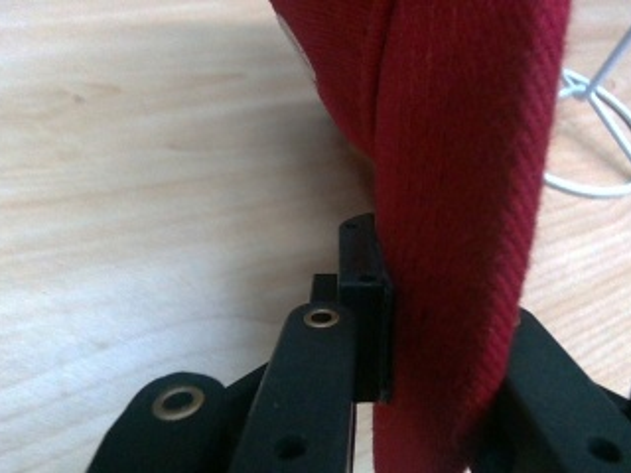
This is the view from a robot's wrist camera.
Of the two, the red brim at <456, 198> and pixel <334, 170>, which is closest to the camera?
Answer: red brim at <456, 198>
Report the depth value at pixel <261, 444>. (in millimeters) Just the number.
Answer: 50
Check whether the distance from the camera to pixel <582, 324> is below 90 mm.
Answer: No
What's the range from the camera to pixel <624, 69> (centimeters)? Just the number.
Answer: 35.4
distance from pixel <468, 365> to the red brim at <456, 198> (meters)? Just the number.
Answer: 0.025
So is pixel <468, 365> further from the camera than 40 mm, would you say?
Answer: Yes
